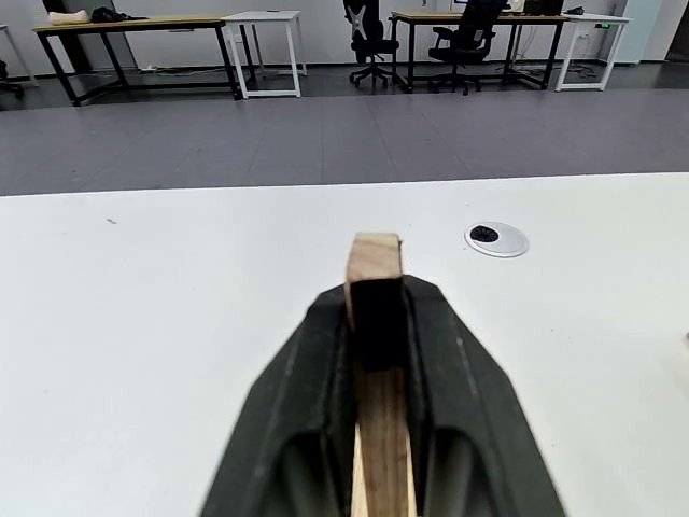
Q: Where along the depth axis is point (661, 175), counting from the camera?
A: 37.6 cm
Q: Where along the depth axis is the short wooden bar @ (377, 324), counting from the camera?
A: 7.3 cm
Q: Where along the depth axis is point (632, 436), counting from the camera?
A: 16.7 cm
